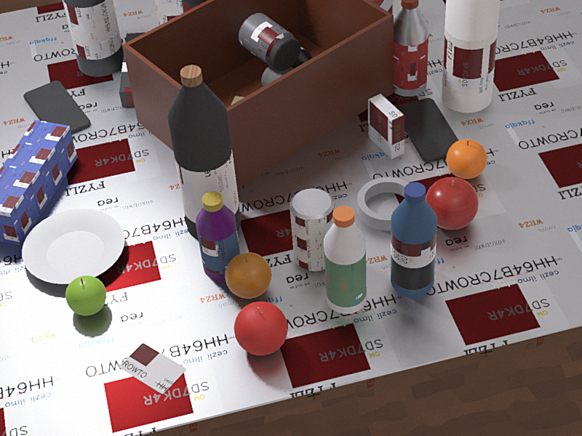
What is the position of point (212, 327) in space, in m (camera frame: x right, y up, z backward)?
(-0.116, -0.163, -1.698)

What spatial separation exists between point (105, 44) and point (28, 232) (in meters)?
0.424

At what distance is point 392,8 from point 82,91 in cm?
60.3

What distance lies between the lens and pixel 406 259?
65.38 inches

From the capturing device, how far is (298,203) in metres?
1.697

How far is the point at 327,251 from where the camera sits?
5.329 ft

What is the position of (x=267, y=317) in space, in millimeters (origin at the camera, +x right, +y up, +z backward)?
(-33, -141, -1614)

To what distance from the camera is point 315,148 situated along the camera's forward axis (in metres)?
1.960

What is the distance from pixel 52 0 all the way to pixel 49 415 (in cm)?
222.6

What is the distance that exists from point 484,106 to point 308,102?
1.065 feet

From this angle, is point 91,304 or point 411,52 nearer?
point 91,304

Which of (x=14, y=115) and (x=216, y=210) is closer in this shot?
(x=216, y=210)

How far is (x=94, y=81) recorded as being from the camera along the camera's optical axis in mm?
2124

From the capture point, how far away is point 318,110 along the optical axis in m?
1.933

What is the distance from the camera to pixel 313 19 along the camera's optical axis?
2118mm

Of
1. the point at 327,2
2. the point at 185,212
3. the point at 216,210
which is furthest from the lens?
the point at 327,2

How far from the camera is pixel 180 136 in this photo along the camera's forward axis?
1666mm
